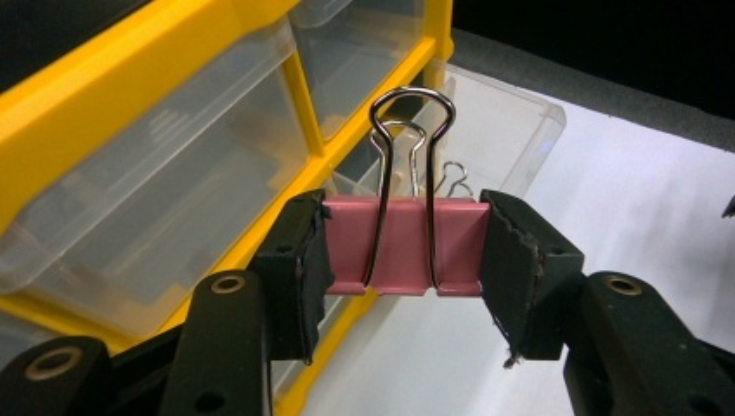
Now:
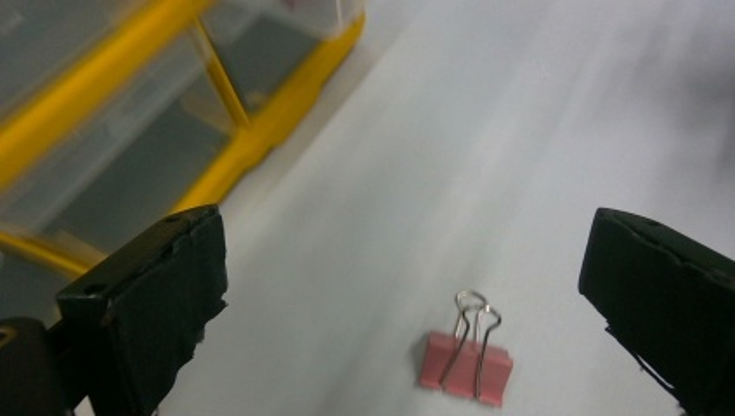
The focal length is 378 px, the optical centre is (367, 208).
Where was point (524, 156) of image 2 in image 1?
hidden
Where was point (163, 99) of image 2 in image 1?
[335, 303]
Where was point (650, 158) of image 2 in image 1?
hidden
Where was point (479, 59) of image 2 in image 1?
hidden
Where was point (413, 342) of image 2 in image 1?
out of view
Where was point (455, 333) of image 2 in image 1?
out of view
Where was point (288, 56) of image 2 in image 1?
hidden
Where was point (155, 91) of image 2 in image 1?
[332, 300]
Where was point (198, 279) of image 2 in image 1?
on the gripper
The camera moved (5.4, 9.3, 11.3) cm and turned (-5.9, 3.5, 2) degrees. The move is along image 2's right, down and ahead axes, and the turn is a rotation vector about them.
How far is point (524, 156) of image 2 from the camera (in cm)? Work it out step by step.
Same point in image 1: hidden, so can't triangulate
Estimated depth ≈ 25.9 cm
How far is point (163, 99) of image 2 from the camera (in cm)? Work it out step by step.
Same point in image 1: (335, 303)
Lens distortion: small
With the camera's turn undone = (335, 303) rotated by (5.9, -3.5, -2) degrees = (315, 264)
Shift in y = 264 − 99 = 165 px
Pixels from centre = 264 − 208 = 56 px
Depth = (focal length × move down − pixels from centre × move ahead) ÷ shift = (378 × 9.3 − 56 × 11.3) ÷ 165 = (3515.4 − 632.8) ÷ 165 = 2882.6 ÷ 165 = 17.5 cm
